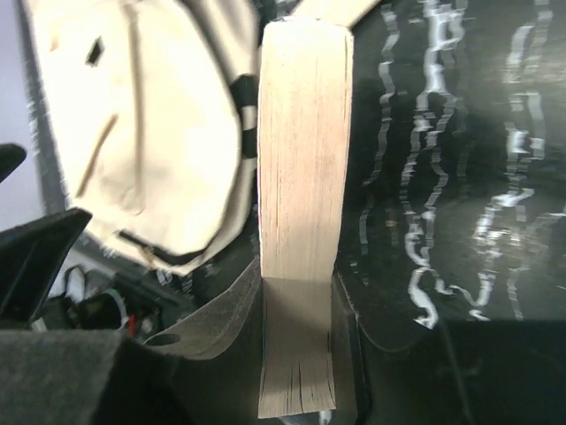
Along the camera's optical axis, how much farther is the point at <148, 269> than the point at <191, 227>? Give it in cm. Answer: 16.5 cm
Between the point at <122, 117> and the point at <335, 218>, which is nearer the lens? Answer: the point at <335, 218>
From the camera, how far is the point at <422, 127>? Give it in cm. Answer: 28.4 cm
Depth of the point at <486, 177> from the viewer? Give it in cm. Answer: 26.2 cm
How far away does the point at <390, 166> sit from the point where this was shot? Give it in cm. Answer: 30.5 cm
